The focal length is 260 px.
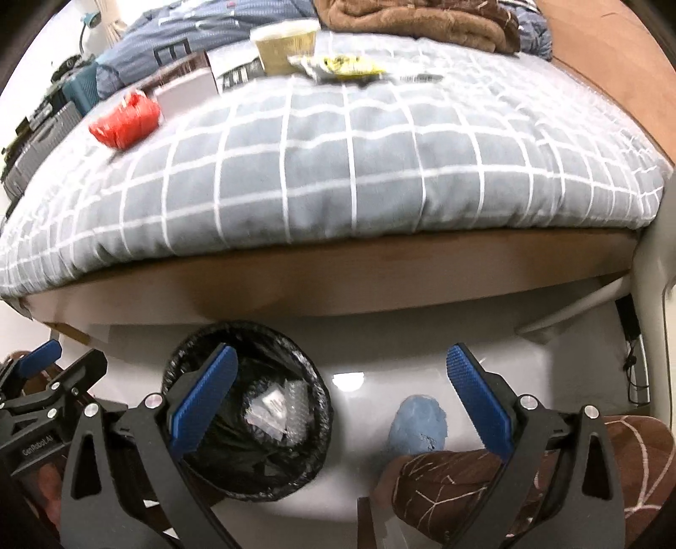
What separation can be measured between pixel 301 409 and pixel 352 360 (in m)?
0.164

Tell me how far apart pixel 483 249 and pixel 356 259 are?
0.451 feet

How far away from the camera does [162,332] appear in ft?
2.050

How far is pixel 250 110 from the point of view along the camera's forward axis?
0.577 feet

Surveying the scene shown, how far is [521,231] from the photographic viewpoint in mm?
231

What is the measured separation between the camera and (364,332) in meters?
0.608

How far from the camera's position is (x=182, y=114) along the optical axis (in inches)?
7.77

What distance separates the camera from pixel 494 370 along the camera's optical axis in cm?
54.3

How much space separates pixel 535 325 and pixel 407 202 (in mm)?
566

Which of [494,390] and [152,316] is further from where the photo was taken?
[152,316]

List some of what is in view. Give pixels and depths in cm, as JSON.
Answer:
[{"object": "yellow-printed wrapper", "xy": [338, 65], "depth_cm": 21.5}]

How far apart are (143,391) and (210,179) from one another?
29.27 inches

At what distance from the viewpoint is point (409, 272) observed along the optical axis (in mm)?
278

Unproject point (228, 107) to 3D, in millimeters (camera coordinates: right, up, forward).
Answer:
(-104, 151, 182)

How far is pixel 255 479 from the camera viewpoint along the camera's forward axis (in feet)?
0.958

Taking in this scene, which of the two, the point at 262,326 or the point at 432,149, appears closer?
the point at 432,149

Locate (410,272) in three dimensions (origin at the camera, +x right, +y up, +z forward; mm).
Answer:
(72, 3, 278)
